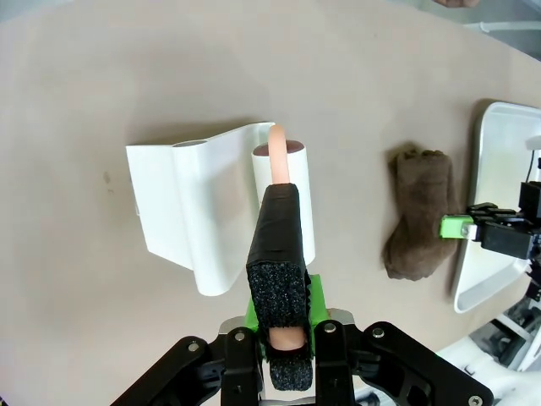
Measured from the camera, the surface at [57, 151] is 0.221 m away.
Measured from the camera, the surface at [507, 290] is 0.587 m away.
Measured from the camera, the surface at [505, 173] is 0.429 m away.
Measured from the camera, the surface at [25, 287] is 0.246 m away.
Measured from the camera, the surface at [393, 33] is 0.282 m away.
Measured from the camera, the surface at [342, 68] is 0.281 m away.
